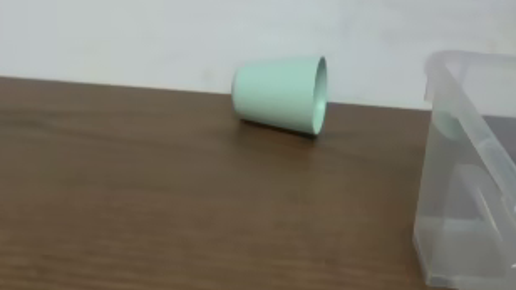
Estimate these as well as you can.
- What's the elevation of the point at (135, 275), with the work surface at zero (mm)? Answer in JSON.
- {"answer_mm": 0}
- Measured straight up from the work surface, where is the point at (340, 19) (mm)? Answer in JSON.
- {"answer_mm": 95}
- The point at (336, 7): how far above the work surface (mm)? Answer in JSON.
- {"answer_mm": 108}
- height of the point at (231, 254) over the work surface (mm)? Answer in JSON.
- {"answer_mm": 0}
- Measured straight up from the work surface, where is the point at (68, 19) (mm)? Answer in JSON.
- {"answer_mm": 70}
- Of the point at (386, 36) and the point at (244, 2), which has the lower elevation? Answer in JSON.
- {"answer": "point at (386, 36)"}
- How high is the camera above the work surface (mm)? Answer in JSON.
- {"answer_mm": 245}
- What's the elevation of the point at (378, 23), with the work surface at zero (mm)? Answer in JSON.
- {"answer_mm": 95}
